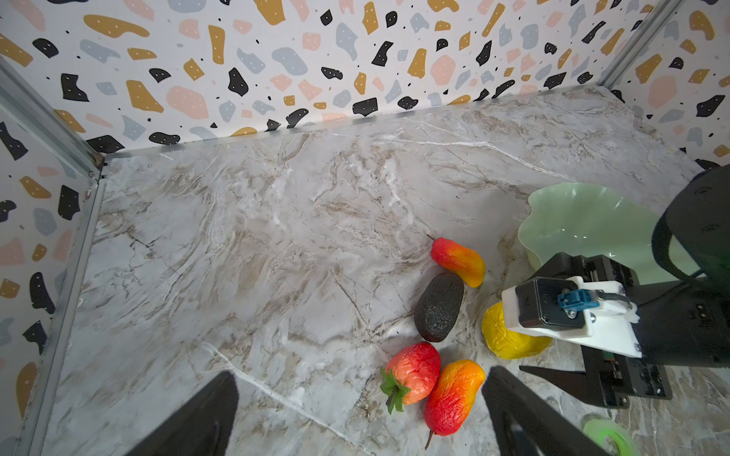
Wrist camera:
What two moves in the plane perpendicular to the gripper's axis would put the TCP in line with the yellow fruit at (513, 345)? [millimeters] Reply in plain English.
The alignment correction needed for the yellow fruit at (513, 345) in the tool frame is 179mm right and 147mm down.
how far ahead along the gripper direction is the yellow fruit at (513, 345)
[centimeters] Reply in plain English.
The approach-axis offset between the TCP and the yellow fruit at (513, 345) is 14.7cm.
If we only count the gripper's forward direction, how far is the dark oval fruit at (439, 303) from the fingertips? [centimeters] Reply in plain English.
Moving straight along its axis, the tool tip reaches the level of the dark oval fruit at (439, 303) after 17.9cm.
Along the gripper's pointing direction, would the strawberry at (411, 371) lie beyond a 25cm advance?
No.
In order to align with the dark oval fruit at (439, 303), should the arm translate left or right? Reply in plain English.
With respect to the fingers, the dark oval fruit at (439, 303) is located on the right.
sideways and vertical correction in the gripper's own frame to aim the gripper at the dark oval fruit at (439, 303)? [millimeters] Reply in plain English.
The sideways and vertical offset from the gripper's axis to the dark oval fruit at (439, 303) is 98mm right and 115mm down.
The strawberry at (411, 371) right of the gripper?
Yes.
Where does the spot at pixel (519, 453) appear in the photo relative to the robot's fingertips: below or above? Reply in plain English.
In the photo, the spot at pixel (519, 453) is below the robot's fingertips.
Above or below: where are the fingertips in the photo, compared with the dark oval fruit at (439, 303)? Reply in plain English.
The fingertips appear below the dark oval fruit at (439, 303) in the photo.
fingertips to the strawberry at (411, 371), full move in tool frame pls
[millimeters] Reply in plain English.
The hand-frame displacement from the fingertips to the strawberry at (411, 371) is 57mm right, 152mm down and 121mm forward.
